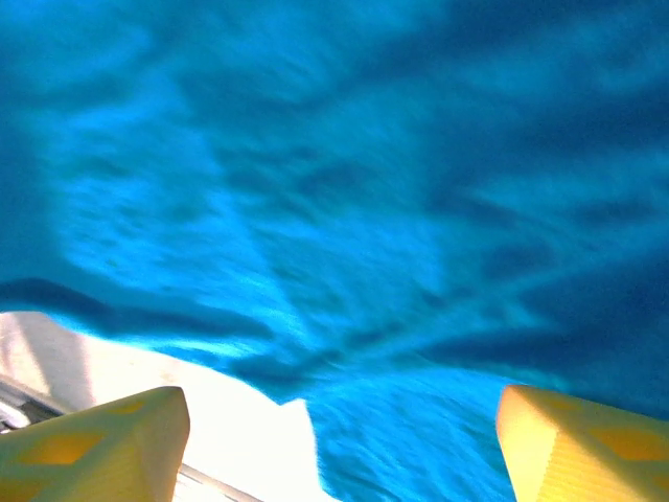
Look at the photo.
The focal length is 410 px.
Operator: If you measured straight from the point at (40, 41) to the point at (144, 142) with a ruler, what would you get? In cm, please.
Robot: Approx. 7.7cm.
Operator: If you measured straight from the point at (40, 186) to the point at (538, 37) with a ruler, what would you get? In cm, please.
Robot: Approx. 30.3cm.
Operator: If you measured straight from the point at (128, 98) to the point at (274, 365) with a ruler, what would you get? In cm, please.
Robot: Approx. 15.4cm.
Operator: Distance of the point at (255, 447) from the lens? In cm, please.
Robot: Approx. 28.4cm.
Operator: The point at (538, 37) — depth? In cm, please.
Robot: Approx. 10.7cm.
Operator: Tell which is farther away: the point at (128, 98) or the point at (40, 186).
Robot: The point at (40, 186).
